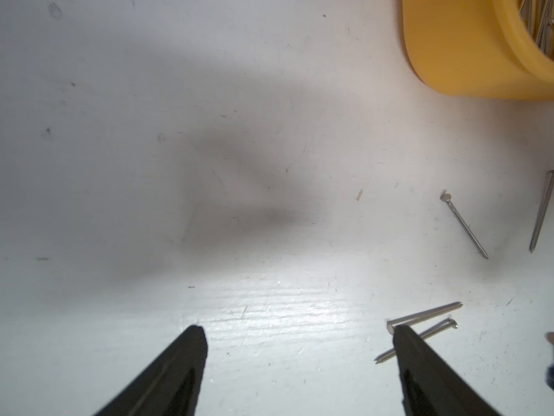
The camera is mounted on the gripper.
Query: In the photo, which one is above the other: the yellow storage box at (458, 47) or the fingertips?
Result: the yellow storage box at (458, 47)
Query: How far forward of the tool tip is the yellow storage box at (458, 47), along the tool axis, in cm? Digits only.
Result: 7.7
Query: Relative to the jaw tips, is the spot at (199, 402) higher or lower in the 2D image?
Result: lower
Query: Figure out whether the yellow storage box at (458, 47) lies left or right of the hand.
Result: right
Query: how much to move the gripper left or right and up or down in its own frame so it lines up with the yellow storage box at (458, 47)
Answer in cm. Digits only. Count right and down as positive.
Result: (8.0, -10.1)
